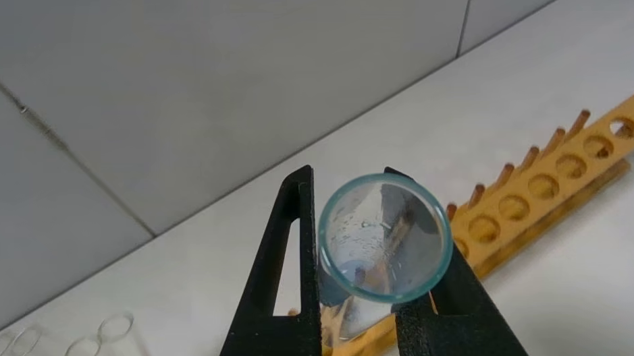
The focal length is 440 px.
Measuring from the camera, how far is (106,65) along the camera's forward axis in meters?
0.29

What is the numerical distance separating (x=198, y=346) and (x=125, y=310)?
0.08 metres

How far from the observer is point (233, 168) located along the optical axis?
1.431 feet

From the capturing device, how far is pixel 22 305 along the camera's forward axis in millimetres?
401

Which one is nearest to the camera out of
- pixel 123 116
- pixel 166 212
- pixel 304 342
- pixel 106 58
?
pixel 304 342

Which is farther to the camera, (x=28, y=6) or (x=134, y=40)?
(x=134, y=40)

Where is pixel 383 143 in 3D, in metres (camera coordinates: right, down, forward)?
(0.071, -0.037, 0.469)

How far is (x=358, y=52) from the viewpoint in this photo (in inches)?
16.60

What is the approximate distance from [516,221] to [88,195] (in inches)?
13.24

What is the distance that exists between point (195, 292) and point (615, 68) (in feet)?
1.69

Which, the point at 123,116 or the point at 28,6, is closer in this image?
the point at 28,6

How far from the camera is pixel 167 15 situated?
28.9cm

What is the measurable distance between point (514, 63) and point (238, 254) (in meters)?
0.38

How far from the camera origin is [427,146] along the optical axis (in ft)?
1.51

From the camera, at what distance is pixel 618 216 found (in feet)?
1.31

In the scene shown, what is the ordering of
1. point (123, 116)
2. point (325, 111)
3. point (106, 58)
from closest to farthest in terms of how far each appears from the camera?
point (106, 58)
point (123, 116)
point (325, 111)

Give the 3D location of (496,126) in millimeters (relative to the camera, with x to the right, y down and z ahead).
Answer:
(191, -55, 467)

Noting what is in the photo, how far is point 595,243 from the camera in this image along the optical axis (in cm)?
38.9

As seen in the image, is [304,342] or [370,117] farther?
[370,117]

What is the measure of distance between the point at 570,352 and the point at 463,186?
0.17 m

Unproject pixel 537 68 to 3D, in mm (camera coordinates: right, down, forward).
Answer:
(254, -126, 506)

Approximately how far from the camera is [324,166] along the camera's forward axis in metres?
0.46

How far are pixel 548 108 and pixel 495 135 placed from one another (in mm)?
70
